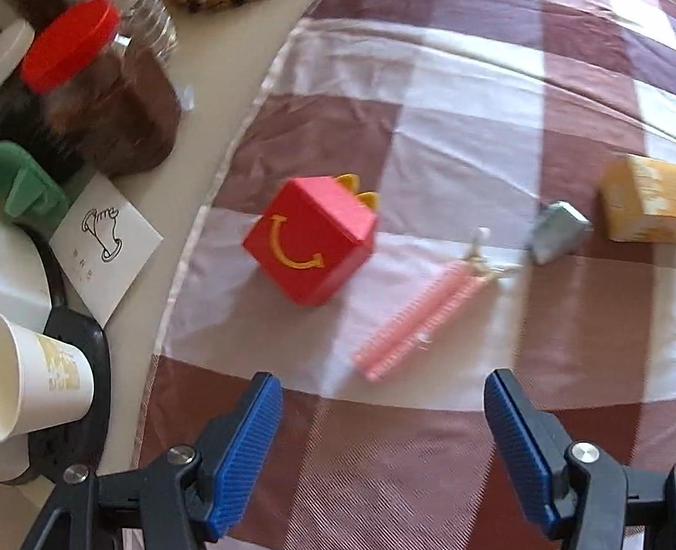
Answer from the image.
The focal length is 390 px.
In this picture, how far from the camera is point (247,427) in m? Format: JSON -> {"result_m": 0.092}
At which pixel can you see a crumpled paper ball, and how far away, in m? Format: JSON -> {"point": null, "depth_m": null}
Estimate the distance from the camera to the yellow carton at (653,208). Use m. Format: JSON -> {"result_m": 0.179}
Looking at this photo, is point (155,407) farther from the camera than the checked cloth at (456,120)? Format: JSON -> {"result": false}
